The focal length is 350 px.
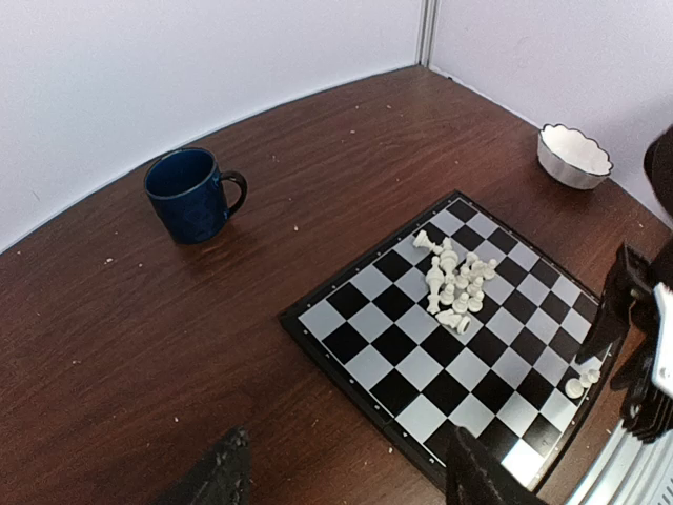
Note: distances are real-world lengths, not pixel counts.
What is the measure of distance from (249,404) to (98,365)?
180 millimetres

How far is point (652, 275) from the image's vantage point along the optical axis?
184 mm

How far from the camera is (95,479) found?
0.772 feet

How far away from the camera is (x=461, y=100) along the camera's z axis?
2.095ft

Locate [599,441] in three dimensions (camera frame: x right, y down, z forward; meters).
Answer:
(0.253, 0.178, 0.260)

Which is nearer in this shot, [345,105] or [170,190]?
[170,190]

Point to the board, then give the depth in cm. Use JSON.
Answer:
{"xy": [421, 359], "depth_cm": 30.6}

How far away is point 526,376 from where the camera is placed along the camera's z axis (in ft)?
0.955

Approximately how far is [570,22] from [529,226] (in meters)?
0.422

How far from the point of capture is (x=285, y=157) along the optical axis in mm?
507

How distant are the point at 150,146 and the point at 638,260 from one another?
674mm

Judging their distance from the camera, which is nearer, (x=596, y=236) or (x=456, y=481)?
(x=456, y=481)

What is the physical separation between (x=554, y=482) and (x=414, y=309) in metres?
0.219

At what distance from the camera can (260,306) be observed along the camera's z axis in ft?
1.168

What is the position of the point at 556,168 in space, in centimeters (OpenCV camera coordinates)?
(33.1, -14.7, 47.7)

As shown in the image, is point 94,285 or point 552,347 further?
point 94,285

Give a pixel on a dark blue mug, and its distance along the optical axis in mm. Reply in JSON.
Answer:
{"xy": [190, 194], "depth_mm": 341}

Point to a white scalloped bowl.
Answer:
(573, 157)

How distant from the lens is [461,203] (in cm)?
42.6

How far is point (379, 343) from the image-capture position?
315 mm
